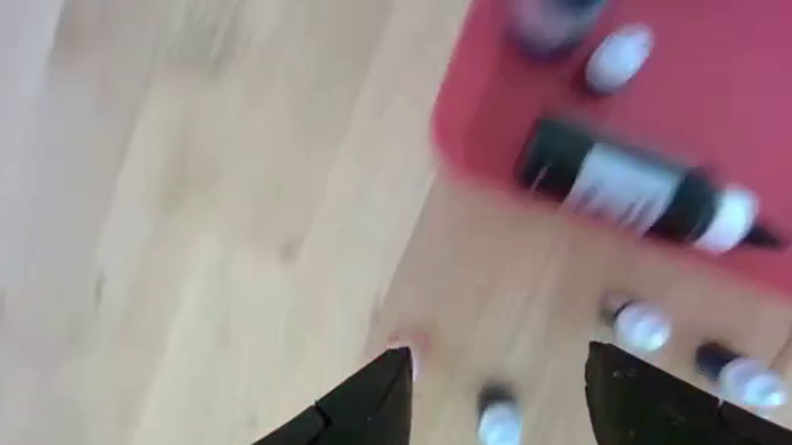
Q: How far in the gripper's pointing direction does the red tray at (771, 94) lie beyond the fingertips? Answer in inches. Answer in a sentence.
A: Ignoring sideways offset, the red tray is ahead of the fingertips along the gripper's pointing direction by 5.3 inches.
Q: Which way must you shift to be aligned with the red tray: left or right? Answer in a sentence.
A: With the gripper as reference, the red tray sits to the right.
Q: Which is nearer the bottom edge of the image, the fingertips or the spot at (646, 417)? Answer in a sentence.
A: The spot at (646, 417) is closer to the bottom edge than the fingertips.
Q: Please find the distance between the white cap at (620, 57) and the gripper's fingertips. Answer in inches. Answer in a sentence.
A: From the fingertips, the distance to the white cap at (620, 57) comes to 5.9 inches.
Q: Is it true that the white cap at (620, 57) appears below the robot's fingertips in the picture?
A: No.
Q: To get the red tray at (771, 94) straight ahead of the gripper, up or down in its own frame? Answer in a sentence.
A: In gripper coordinates, pointing straight at the red tray at (771, 94) requires the gripper to move up.
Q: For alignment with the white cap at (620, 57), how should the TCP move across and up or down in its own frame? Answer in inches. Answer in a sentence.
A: The in-plane displacement from the gripper axis to the white cap at (620, 57) amounts to 2.3 inches right and 2.8 inches up.
